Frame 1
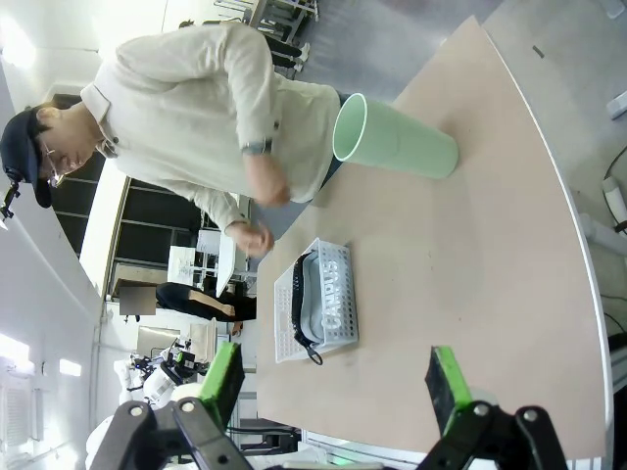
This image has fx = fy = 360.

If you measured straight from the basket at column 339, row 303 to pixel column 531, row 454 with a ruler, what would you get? 53.5 cm
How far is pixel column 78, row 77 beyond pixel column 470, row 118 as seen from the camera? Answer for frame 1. 304.1 cm
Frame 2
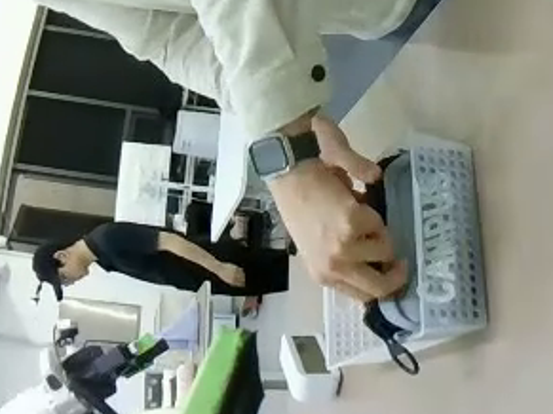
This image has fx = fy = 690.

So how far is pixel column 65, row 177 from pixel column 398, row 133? 471.6 cm
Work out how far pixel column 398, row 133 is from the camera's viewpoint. 81.1 cm
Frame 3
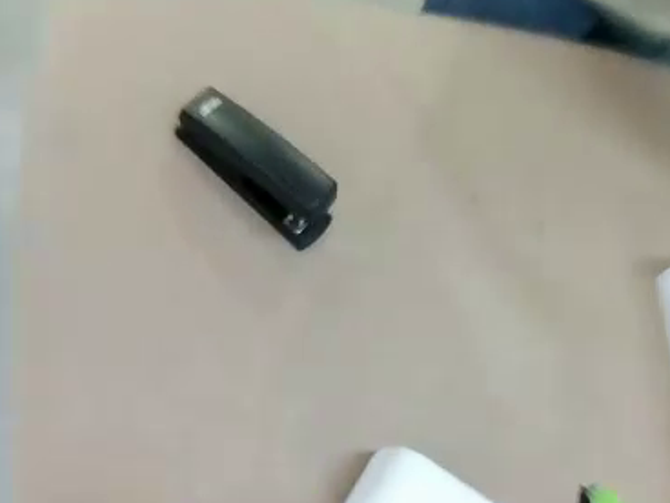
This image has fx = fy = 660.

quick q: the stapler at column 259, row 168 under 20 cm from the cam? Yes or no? No
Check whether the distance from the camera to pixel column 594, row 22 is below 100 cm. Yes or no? Yes
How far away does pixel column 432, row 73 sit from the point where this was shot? 51.5 cm
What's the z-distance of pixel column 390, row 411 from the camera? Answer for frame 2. 77.4 cm
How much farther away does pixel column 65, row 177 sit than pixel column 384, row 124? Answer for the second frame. 432.7 cm
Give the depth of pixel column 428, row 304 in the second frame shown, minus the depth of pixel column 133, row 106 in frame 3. 12.3 cm
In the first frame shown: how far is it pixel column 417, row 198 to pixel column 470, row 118 13.8 cm
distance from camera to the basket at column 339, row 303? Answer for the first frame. 60.3 cm
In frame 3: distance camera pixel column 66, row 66 44.1 cm
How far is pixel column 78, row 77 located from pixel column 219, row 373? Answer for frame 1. 486.1 cm
